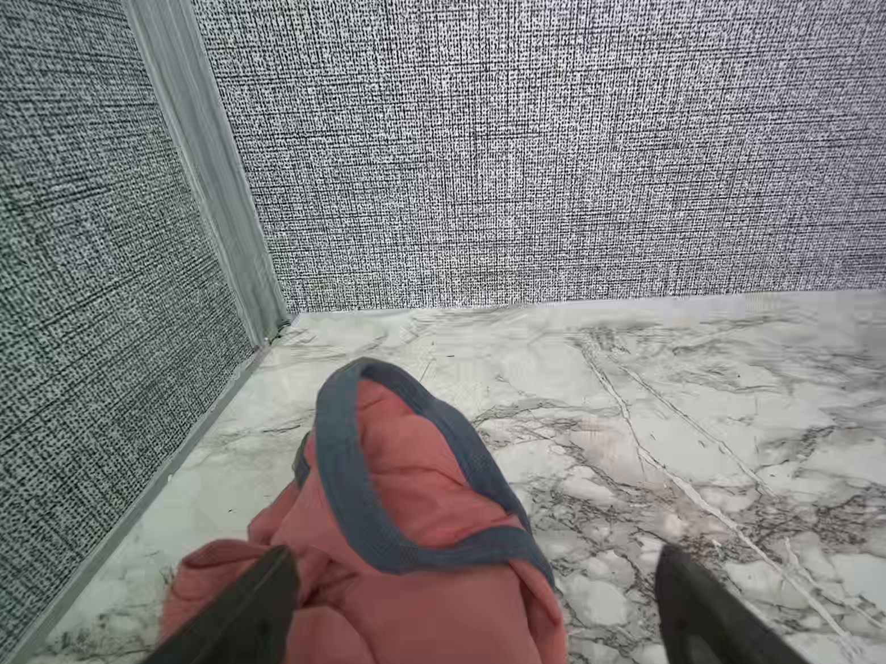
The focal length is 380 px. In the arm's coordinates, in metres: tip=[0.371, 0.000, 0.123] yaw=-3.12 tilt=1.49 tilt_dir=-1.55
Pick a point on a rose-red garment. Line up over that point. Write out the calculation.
Rose-red garment: at (471, 620)
Going straight down, the gripper lands at: (473, 656)
Error right in the image: about -0.001 m
Error up in the image: about 0.009 m
Image right, in the arm's axes = (cos(yaw), sin(yaw)) = (cos(-3.12), sin(-3.12)) = (-1.000, -0.022)
Image up, in the arm's axes = (-sin(yaw), cos(yaw)) = (0.022, -1.000)
Move = error right * image right + error up * image up = -0.001 * (-1.000, -0.022) + 0.009 * (0.022, -1.000) = (0.001, -0.009) m
New position = tip + move = (0.371, 0.000) + (0.001, -0.009) = (0.372, -0.009) m
Distance to move = sqrt(0.001^2 + (-0.009)^2) = 0.009 m
Lined up before moving (within 0.02 m)? 0.009 < 0.02, so yes
